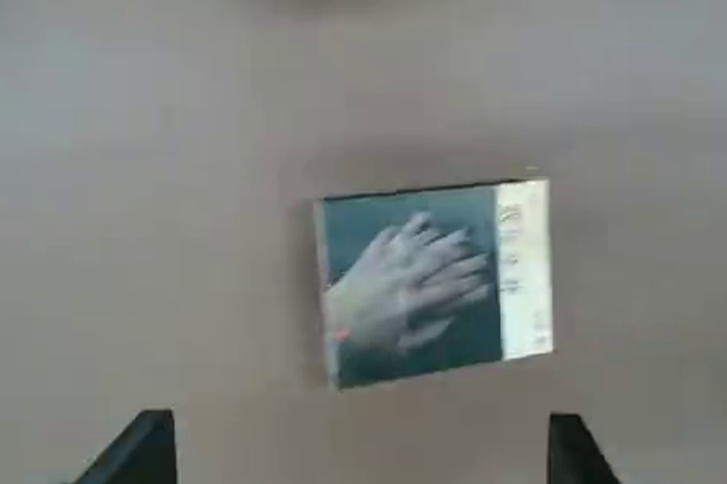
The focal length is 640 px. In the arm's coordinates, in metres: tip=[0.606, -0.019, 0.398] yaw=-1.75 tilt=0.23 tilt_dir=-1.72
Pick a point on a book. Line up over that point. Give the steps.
Book: at (434, 274)
Going straight down, the gripper lands at: (289, 223)
Offset right in the picture ≈ 0.123 m
Offset up in the picture ≈ -0.048 m
Picture right, in the arm's axes = (cos(yaw), sin(yaw)) = (cos(-1.75), sin(-1.75)) = (-0.178, -0.984)
Picture up, in the arm's axes = (-sin(yaw), cos(yaw)) = (0.984, -0.178)
Move = offset right × picture right + offset up × picture up = 0.123 × (-0.178, -0.984) + (-0.048) × (0.984, -0.178) = (-0.069, -0.112) m
New position = tip + move = (0.606, -0.019) + (-0.069, -0.112) = (0.537, -0.131) m
Distance to move = √((-0.069)² + (-0.112)²) = 0.132 m
Lined up already (within 0.02 m)? 0.132 ≥ 0.02, so no
